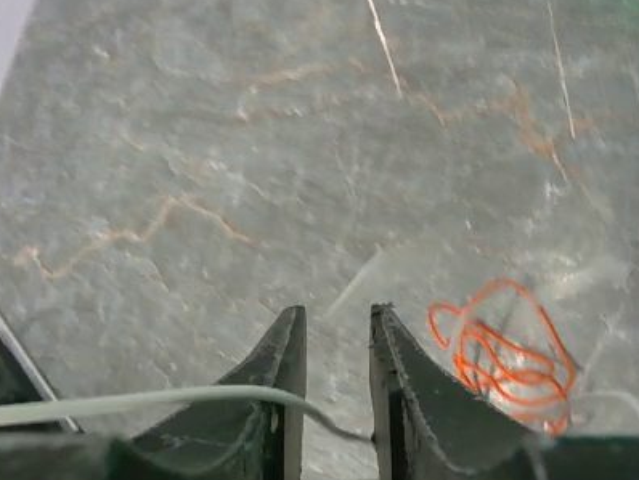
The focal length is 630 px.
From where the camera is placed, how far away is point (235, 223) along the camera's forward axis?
0.367 m

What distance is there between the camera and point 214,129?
389 mm

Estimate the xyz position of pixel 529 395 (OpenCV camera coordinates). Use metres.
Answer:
(0.085, 0.063, 0.250)

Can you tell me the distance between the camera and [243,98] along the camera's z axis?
37.6 cm

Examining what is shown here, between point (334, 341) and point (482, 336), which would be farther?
point (334, 341)

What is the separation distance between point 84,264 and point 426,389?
15.93 inches

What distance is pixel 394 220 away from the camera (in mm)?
301

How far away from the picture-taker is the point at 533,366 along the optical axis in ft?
0.822

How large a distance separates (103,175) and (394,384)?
400mm

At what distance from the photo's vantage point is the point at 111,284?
43.2cm

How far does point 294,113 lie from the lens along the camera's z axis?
350 millimetres

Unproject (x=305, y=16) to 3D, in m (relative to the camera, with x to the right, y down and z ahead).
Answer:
(-0.007, -0.126, 0.355)

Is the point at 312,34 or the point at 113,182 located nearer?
the point at 312,34

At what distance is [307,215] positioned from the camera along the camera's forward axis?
334mm

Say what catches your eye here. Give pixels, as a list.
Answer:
- white cable (156, 400)

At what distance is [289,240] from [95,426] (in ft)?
0.661

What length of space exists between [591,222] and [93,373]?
13.23 inches

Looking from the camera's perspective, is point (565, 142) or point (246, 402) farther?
point (565, 142)
